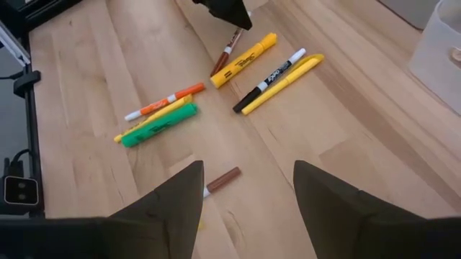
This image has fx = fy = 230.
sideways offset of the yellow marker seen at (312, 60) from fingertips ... Right 0.106 meters
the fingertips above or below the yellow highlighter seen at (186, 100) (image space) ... Below
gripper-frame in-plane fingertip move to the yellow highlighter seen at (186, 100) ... Left 0.075 meters and down 0.025 meters
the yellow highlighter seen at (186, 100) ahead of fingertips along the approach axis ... 0.249 meters
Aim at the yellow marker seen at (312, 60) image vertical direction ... Up
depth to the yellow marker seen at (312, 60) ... 0.324 meters
